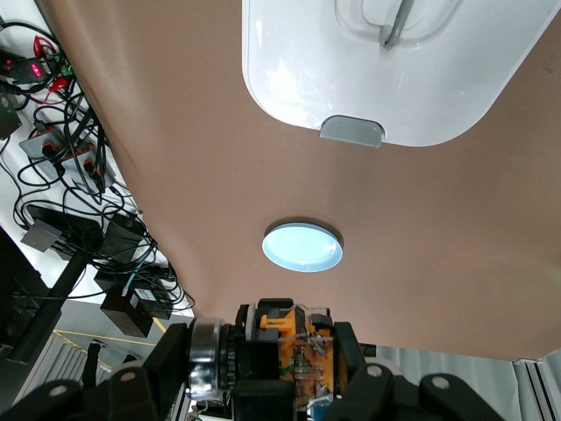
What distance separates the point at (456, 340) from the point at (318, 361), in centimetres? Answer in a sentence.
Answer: The distance separating the point at (456, 340) and the point at (318, 361) is roughly 113.8 cm.
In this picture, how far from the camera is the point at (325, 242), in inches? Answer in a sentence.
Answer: The camera sees the point at (325, 242) at a depth of 29.9 in.
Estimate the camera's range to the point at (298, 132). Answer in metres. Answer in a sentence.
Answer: The point at (298, 132) lies at roughly 0.547 m from the camera.
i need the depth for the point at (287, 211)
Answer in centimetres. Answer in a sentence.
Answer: The camera is separated from the point at (287, 211) by 70.4 cm.
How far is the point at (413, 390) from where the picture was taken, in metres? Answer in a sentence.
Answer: The point at (413, 390) is at a depth of 0.107 m.
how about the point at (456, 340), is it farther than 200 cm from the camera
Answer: no
